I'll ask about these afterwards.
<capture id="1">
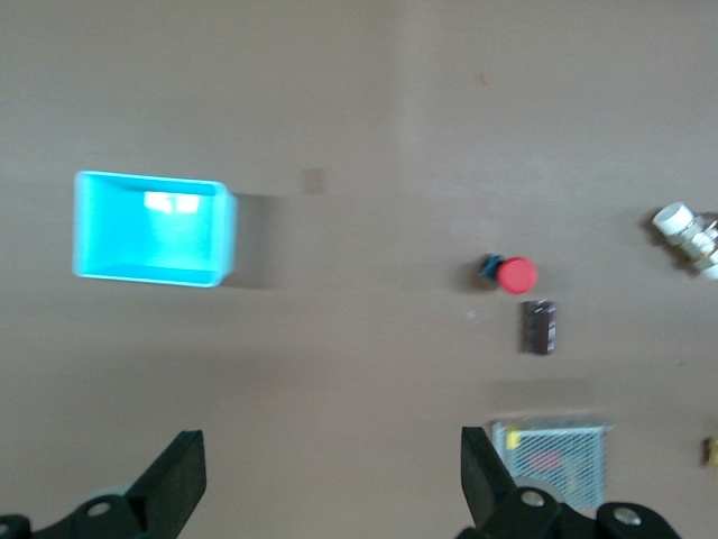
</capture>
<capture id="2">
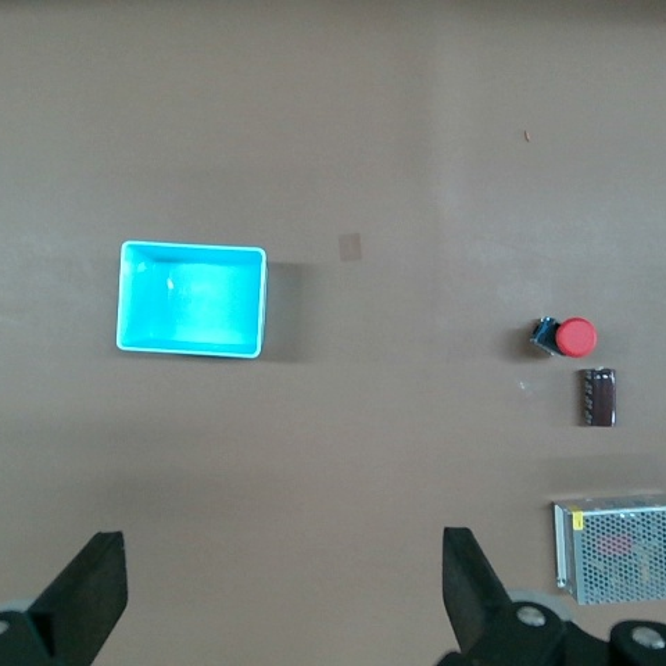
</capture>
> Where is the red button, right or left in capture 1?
right
